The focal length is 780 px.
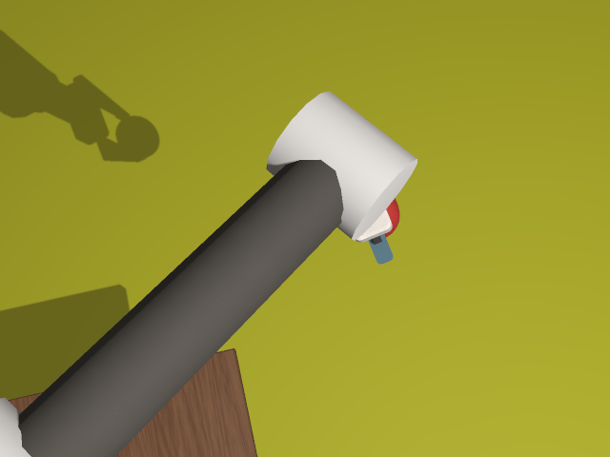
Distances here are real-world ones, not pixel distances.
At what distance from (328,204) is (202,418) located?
2.333 feet

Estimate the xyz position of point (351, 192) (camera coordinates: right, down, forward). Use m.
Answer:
(0.032, -0.025, 0.547)

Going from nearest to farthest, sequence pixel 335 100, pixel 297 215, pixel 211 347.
pixel 211 347 → pixel 297 215 → pixel 335 100

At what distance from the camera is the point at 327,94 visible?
57.5cm

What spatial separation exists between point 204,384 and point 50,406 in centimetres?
73.9

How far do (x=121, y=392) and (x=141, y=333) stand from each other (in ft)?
0.122

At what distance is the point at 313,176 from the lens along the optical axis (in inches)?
21.44

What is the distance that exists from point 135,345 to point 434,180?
1760 mm

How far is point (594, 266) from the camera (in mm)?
2090

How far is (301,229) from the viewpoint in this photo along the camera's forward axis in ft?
1.739

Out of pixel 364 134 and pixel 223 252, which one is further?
pixel 364 134

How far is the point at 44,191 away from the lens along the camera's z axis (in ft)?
7.069

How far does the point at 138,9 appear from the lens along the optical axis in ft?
7.591

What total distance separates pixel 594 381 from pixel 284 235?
1707 mm

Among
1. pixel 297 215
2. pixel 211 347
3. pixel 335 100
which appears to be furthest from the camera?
pixel 335 100

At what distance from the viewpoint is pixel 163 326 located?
48.0 centimetres

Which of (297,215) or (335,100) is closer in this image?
(297,215)

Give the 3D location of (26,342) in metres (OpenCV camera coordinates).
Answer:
(-0.725, 0.296, 2.039)

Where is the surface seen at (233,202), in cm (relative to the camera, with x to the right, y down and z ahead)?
(-19.4, -7.2, 214.4)

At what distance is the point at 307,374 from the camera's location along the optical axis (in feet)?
6.603

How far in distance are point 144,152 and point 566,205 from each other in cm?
117.2

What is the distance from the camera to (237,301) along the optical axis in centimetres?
50.3
